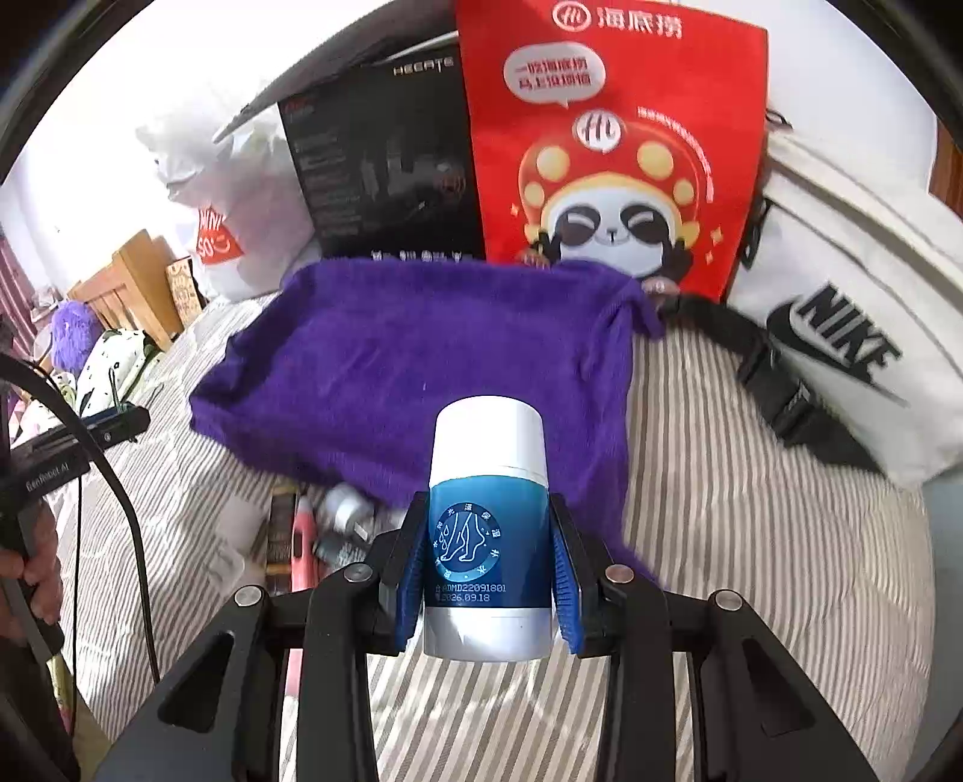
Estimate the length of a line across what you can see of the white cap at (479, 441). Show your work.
True size ≈ 3.2 cm
Opposite edges: (434, 441), (543, 442)
Apparent size = √((543 - 434)² + (442 - 441)²) = 109 px
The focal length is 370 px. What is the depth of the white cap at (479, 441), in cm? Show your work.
Depth = focal length × true size / apparent size = 370 × 3.2 / 109 = 10.9 cm
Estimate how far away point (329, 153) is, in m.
0.281
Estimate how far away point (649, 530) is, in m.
0.186
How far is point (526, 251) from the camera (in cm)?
30.3
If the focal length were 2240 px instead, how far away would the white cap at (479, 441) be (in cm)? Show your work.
Depth = focal length × true size / apparent size = 2240 × 3.2 / 109 = 65.8 cm
